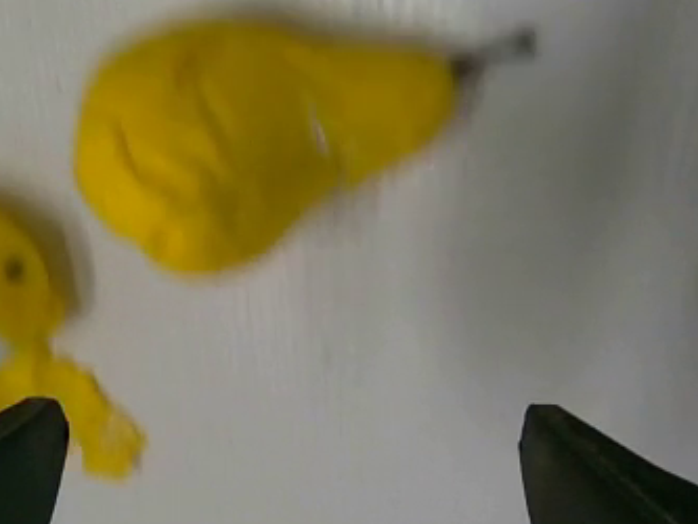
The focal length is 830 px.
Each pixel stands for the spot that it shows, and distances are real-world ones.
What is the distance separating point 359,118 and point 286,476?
144 millimetres

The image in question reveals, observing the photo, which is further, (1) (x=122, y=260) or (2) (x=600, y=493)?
(1) (x=122, y=260)

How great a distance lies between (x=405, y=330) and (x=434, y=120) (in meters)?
0.070

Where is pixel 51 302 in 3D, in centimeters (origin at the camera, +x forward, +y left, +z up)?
(27.4, 10.1, -1.4)

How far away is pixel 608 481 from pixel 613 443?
0.057 ft

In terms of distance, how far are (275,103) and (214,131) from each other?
0.054ft

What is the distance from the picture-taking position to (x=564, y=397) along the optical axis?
24.0 centimetres

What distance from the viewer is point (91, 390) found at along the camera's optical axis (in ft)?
0.988

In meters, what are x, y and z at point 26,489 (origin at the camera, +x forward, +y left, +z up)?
(0.130, 0.053, -0.037)

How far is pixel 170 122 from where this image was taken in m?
0.182

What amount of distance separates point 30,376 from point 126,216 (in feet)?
0.471

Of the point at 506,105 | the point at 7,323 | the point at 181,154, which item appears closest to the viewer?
the point at 181,154

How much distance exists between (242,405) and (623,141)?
0.150 m

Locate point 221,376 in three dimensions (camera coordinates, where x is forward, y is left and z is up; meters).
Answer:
(0.278, 0.044, -0.039)

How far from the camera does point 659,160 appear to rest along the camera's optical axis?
8.09 inches

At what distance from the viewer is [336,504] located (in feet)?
0.934

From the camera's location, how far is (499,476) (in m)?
0.258

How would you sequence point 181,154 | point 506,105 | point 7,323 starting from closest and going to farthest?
point 181,154 → point 506,105 → point 7,323

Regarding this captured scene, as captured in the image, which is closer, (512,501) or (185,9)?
(185,9)

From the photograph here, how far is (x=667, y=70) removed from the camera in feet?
0.646

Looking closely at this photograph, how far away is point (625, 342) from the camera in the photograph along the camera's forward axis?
22.7 centimetres

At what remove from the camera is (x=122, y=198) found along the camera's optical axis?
186 mm

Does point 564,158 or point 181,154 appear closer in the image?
point 181,154
